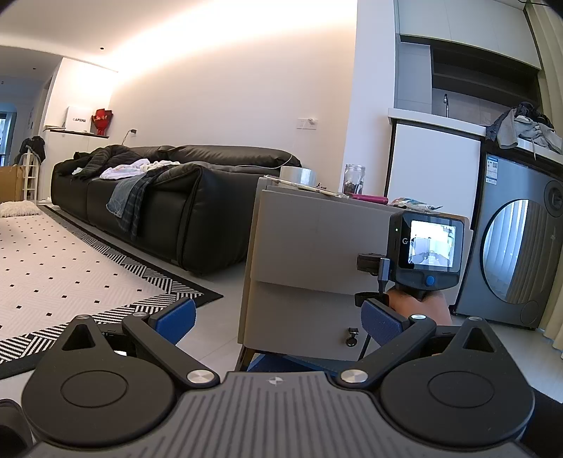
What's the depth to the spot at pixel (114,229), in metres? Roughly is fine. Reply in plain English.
Roughly 1.4 m.
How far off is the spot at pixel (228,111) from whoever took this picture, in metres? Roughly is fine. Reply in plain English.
Close to 2.3 m.
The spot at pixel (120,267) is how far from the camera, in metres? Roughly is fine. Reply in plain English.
Roughly 1.1 m from the viewpoint.
